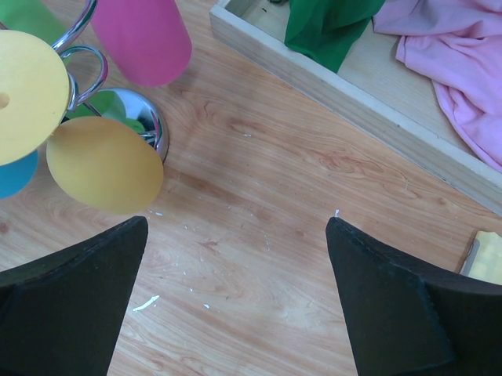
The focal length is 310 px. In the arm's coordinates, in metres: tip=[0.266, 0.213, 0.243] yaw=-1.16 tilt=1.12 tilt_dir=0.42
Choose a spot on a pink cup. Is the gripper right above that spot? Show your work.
Pink cup: pixel (142, 33)
Spot straight below the gripper: (245, 250)
Error right in the picture ≈ -0.084 m
Error up in the picture ≈ 0.170 m
Picture right, in the arm's axes = (cos(yaw), sin(yaw)) = (cos(-1.16), sin(-1.16)) = (0.399, -0.917)
Picture up, in the arm's axes = (-sin(yaw), cos(yaw)) = (0.917, 0.399)
Move = error right · picture right + error up · picture up = -0.084 · (0.399, -0.917) + 0.170 · (0.917, 0.399) = (0.122, 0.145) m
Goal = tip + move = (0.266, 0.213) + (0.122, 0.145) = (0.388, 0.358) m
Length of the move = √(0.122² + 0.145²) = 0.189 m
Lined up (within 0.02 m)? 0.189 ≥ 0.02, so no
